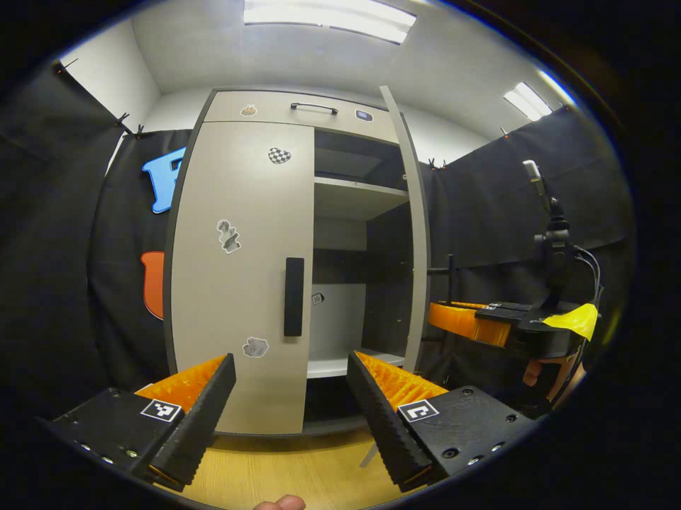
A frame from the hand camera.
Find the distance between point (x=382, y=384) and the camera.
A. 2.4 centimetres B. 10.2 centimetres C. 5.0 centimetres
B. 10.2 centimetres
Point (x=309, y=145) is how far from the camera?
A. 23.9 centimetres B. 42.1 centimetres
B. 42.1 centimetres
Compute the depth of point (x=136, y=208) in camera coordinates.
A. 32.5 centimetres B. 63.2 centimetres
B. 63.2 centimetres
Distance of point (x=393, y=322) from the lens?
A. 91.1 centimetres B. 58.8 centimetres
B. 58.8 centimetres
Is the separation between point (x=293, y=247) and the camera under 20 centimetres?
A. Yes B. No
B. No
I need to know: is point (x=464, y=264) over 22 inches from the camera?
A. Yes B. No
A. Yes
